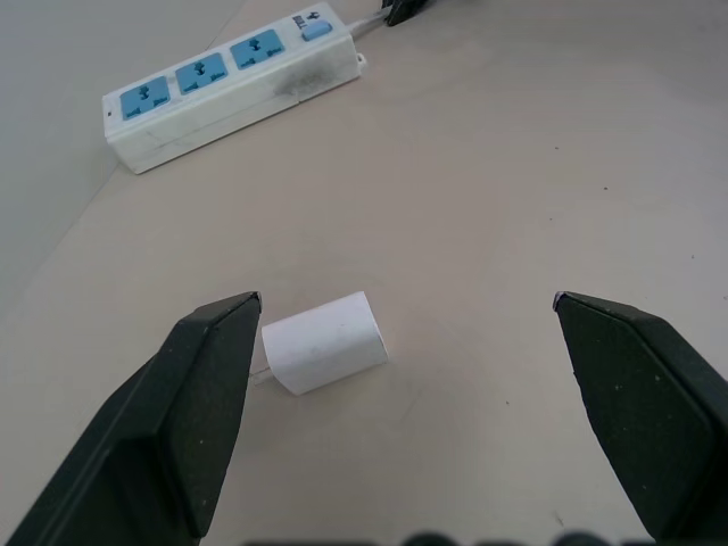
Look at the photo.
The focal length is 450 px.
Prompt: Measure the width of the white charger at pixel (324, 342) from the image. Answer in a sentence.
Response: Measured across, the white charger at pixel (324, 342) comes to 1.8 in.

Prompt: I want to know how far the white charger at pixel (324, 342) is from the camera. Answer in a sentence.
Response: The camera is separated from the white charger at pixel (324, 342) by 7.3 in.

